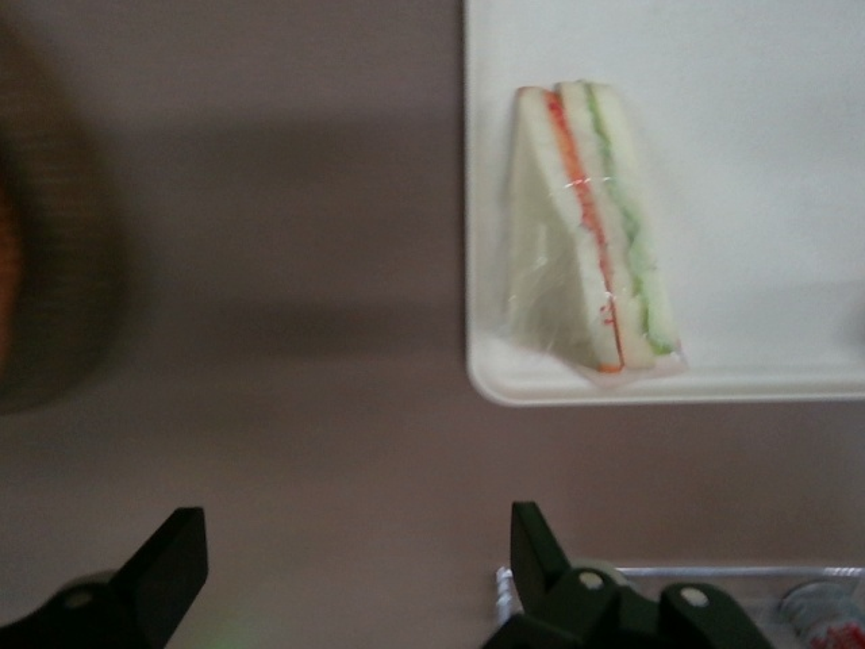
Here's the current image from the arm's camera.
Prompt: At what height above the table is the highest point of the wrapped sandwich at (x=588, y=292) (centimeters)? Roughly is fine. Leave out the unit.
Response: 5

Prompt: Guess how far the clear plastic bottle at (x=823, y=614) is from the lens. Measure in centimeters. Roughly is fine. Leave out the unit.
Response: 42

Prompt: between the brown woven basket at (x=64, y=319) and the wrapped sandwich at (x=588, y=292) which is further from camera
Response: brown woven basket

